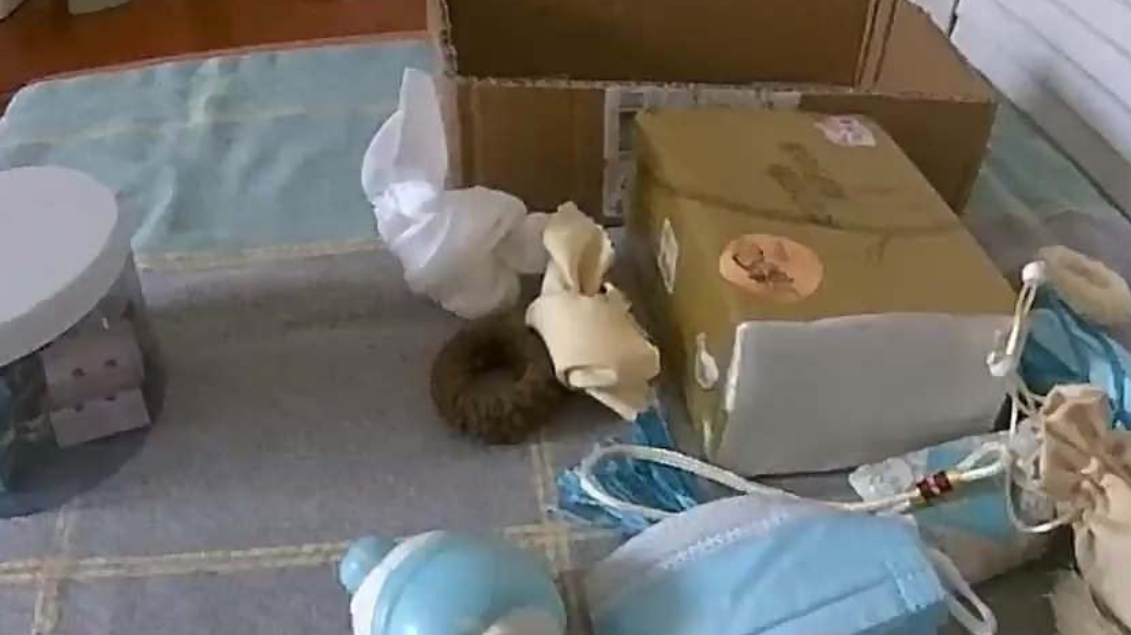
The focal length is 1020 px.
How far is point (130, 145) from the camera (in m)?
0.444
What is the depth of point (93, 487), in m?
0.291
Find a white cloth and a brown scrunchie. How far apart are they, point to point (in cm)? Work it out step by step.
White cloth: pixel (443, 220), depth ≈ 31.6 cm
Brown scrunchie: pixel (491, 383), depth ≈ 32.1 cm
Gap in the image plane ≈ 5.4 cm
Depth gap = 32.1 − 31.6 = 0.5 cm
Straight-line distance = √(gap in the image plane² + depth gap²) = √(5.4² + 0.5²) = 5.4 cm
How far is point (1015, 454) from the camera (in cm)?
27.4
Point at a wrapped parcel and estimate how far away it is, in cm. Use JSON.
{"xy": [811, 274], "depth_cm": 27.5}
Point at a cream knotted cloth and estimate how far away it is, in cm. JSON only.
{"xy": [586, 322], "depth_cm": 31.0}
